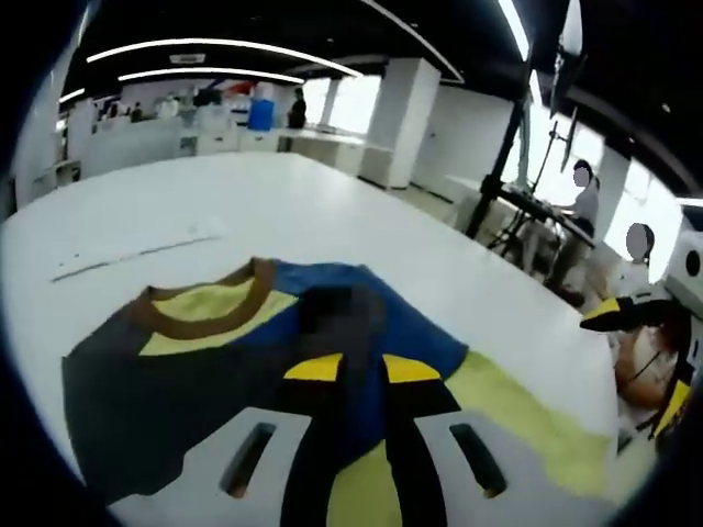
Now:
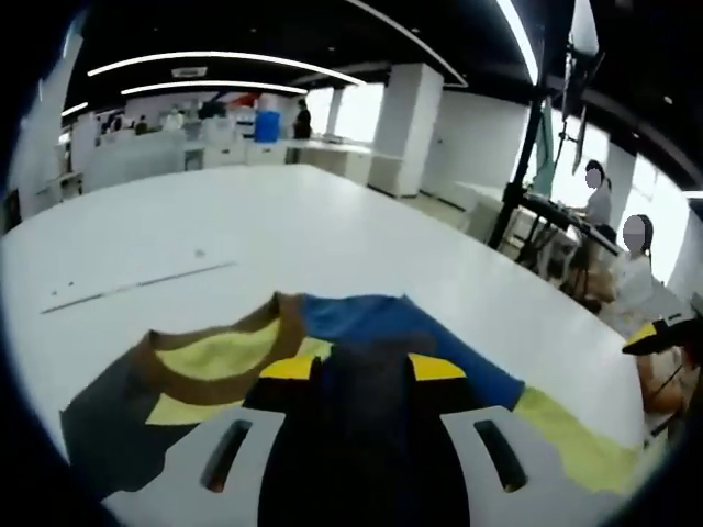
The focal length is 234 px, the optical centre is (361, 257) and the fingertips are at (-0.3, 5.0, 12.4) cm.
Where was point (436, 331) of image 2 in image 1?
[389, 295]
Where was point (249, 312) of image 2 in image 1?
[230, 272]
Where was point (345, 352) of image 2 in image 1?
[307, 304]
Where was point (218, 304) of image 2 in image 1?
[204, 267]
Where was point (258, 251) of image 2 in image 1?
[243, 228]
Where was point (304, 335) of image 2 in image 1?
[272, 289]
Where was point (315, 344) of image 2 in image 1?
[282, 296]
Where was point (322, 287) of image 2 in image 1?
[294, 256]
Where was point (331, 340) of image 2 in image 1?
[296, 295]
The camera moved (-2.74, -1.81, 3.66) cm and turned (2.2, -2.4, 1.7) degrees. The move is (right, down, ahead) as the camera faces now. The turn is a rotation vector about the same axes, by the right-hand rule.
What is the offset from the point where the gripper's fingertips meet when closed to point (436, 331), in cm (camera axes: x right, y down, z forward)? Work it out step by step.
In image 1: (389, 295)
Lens distortion: too large to triangulate
Depth: about 19.1 cm
Right of the camera: about 6.6 cm
Down from the camera: about 6.4 cm
Offset = (right, down, depth) - fingertips = (6.6, 6.4, 19.1) - (-0.3, 5.0, 12.4) = (6.9, 1.4, 6.7) cm
Would the fingertips close on that exact spot? no
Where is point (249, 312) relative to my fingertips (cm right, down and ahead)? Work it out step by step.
In image 1: (230, 272)
Lens distortion: too large to triangulate
Depth: about 17.3 cm
Right of the camera: about -9.2 cm
Down from the camera: about 4.5 cm
Offset = (right, down, depth) - fingertips = (-9.2, 4.5, 17.3) - (-0.3, 5.0, 12.4) = (-8.9, -0.5, 4.9) cm
Would the fingertips close on that exact spot? no
